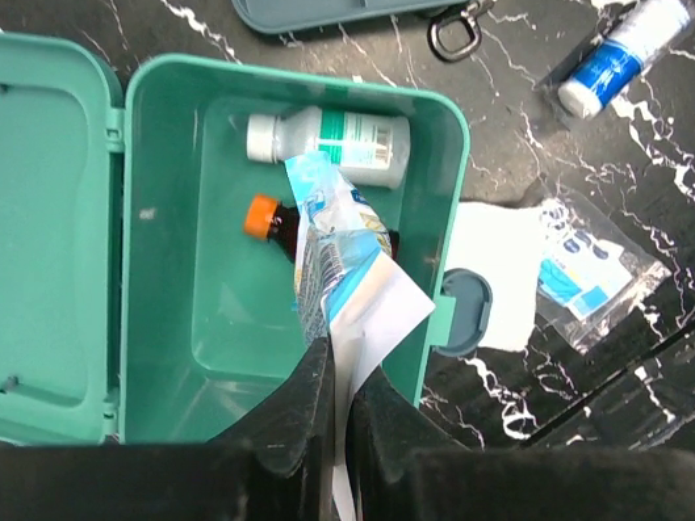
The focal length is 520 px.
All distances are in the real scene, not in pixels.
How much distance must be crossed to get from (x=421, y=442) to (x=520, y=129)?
0.329 meters

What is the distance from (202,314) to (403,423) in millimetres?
319

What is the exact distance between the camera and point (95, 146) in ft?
0.824

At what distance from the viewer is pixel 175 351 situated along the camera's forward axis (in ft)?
1.175

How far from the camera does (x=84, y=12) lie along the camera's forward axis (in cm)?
33.5

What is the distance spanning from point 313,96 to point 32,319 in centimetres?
20.6

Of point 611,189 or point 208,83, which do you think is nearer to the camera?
point 208,83

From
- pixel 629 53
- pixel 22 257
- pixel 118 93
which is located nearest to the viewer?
pixel 118 93

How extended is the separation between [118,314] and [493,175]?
10.25 inches

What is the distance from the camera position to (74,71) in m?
0.246

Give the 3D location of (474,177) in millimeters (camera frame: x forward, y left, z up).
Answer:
(369, -91, 58)

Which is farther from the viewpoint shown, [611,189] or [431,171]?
[611,189]

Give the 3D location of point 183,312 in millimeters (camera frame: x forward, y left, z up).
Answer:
(366, 117, -38)

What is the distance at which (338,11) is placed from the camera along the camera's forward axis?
335 mm

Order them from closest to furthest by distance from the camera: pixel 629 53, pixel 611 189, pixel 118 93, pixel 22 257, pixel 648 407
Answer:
pixel 118 93
pixel 22 257
pixel 629 53
pixel 611 189
pixel 648 407

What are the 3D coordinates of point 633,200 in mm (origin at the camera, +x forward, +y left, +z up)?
(377, -211, 44)

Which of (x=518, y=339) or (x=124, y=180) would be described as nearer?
(x=124, y=180)

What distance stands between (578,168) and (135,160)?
0.968 ft

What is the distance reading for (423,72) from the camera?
352mm

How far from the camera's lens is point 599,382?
0.411m

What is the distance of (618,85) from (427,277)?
0.186m

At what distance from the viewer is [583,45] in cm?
35.1

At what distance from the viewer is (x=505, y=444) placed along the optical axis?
16.54 inches
